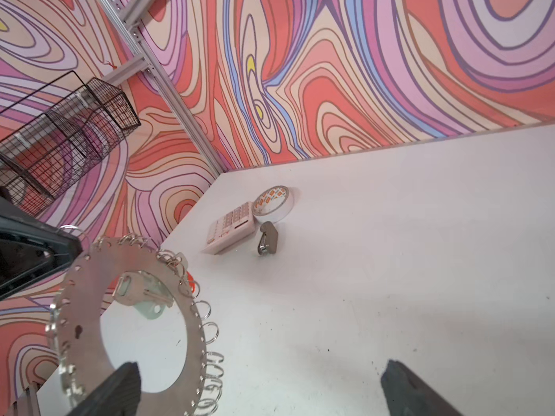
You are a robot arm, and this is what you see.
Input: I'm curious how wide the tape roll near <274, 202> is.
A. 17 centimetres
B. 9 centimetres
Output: B.
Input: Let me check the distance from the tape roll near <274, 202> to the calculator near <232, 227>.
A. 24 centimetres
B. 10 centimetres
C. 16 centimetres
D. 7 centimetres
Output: B.
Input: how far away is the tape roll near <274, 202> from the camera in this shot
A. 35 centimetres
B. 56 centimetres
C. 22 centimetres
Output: B.
